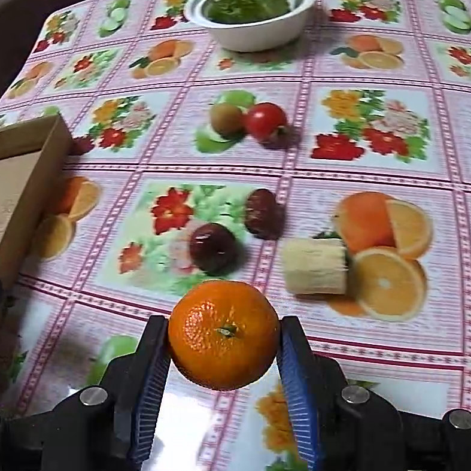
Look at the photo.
Looking at the brown kiwi-like fruit at [225, 117], would the mandarin have to come closer to the camera or go farther from it to end up there?
(A) farther
(B) closer
(A)
Would a finger opening of 0.6 inches be wide enough for the mandarin?
(A) No
(B) Yes
(A)
Where is the brown kiwi-like fruit at [225, 117] vertically in the frame compared to the mandarin, up or down?
(A) up
(B) down
(A)
camera-relative depth of the mandarin versus the small tomato at [266, 120]: closer or farther?
(A) closer
(B) farther
(A)
In the image, to move the small tomato at [266, 120] to the mandarin, is the direction down or up?
(A) down
(B) up
(A)
